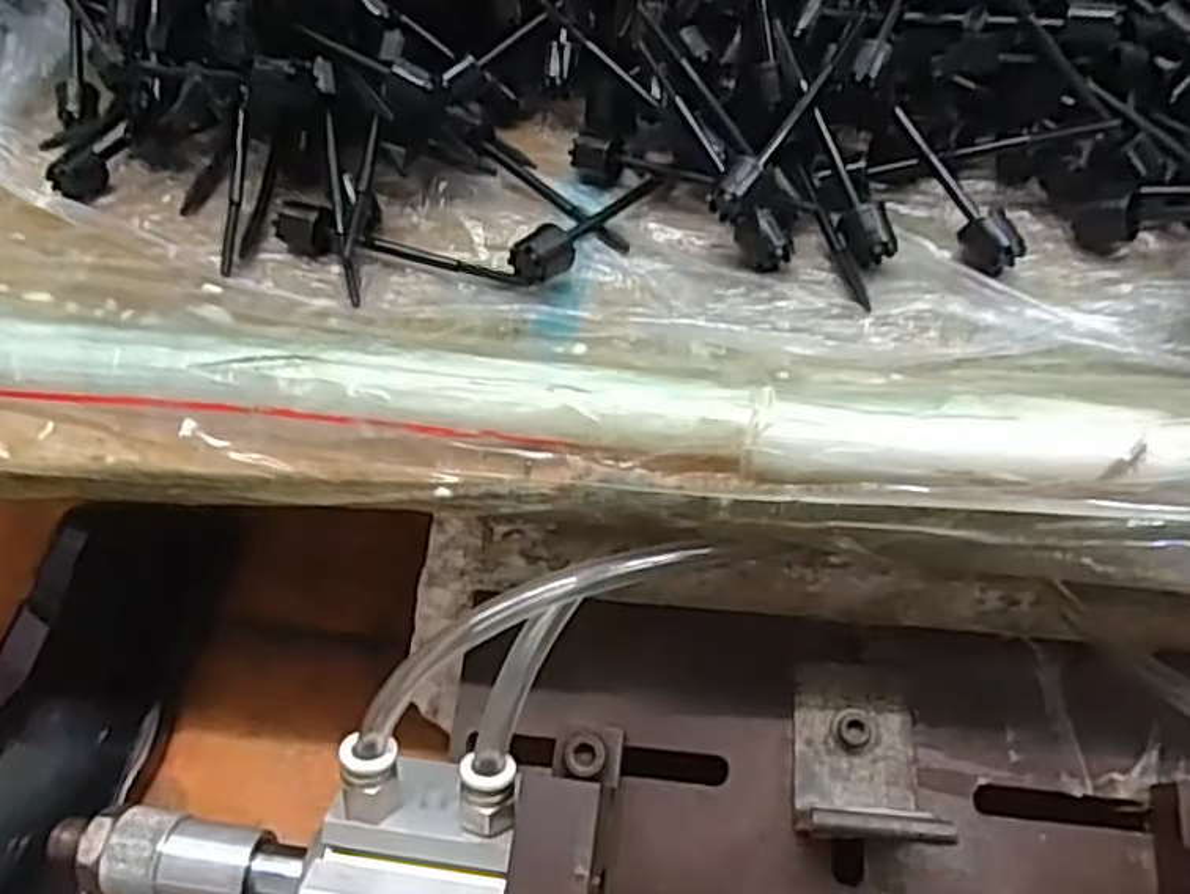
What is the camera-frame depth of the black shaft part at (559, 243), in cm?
29.8
